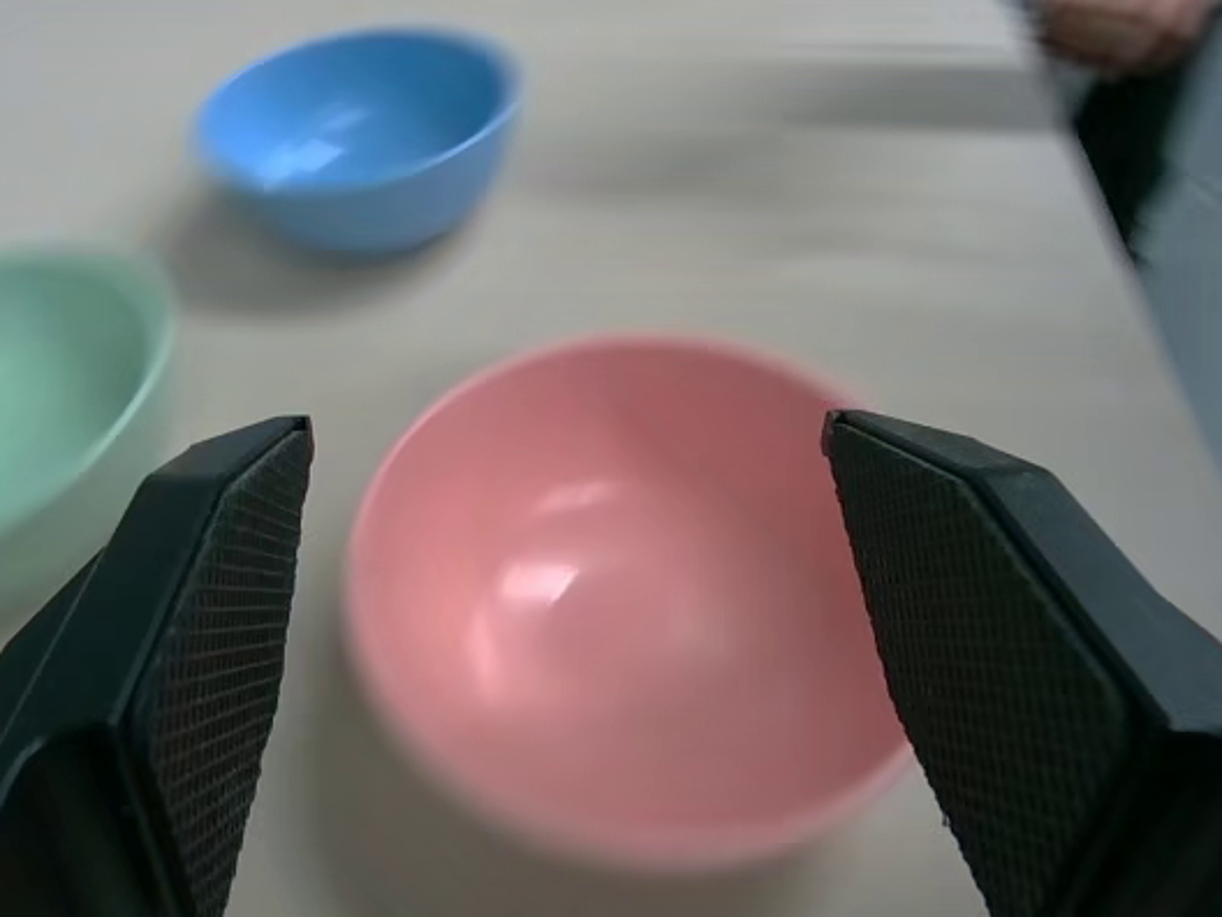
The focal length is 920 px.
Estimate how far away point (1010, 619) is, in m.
0.067
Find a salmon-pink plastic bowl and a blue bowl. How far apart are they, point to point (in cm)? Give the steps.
Salmon-pink plastic bowl: at (612, 633), depth ~ 23.4 cm
Blue bowl: at (359, 140), depth ~ 41.8 cm
Offset in the image plane ~ 19.5 cm
Depth offset = 41.8 - 23.4 = 18.4 cm
Straight-line distance = sqrt(offset in the image plane**2 + depth offset**2) = sqrt(19.5**2 + 18.4**2) = 26.8 cm
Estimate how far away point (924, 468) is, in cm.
8.1
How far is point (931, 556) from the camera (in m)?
0.079
